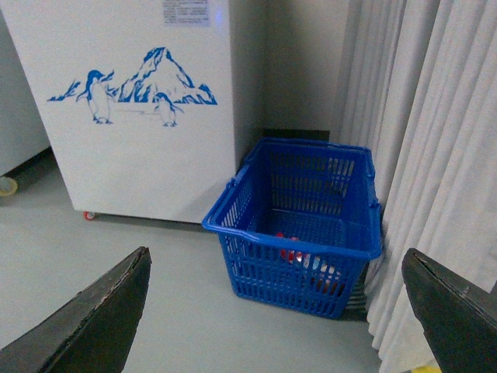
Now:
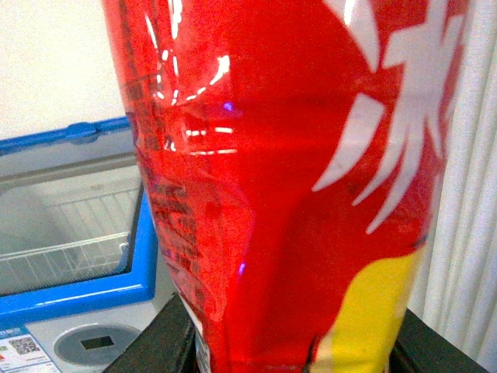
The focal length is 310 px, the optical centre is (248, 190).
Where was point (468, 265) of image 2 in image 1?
out of view
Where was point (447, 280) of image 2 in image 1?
out of view
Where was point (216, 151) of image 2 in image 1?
out of view
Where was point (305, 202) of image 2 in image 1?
out of view
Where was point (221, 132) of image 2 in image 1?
out of view
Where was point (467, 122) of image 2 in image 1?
out of view
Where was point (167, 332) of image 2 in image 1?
on the gripper
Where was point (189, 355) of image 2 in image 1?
on the gripper
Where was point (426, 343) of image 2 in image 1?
on the gripper
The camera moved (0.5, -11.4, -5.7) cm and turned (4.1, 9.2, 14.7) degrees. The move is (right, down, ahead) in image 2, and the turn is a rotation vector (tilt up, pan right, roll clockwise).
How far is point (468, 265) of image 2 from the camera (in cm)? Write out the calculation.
In image 1: out of view, so can't triangulate
Depth by eye ~ 39.4 cm
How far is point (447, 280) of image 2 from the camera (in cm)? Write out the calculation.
In image 1: out of view, so can't triangulate
Depth by eye ~ 43.2 cm
